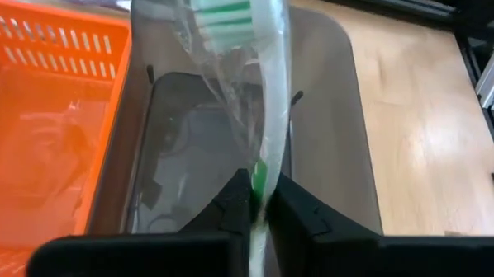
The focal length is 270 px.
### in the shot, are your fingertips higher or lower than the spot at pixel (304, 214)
higher

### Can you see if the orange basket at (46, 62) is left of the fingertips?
yes

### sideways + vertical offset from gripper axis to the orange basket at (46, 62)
14.6cm to the left and 3.7cm up

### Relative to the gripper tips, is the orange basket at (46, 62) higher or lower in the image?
higher

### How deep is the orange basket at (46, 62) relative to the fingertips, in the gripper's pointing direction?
10.3cm

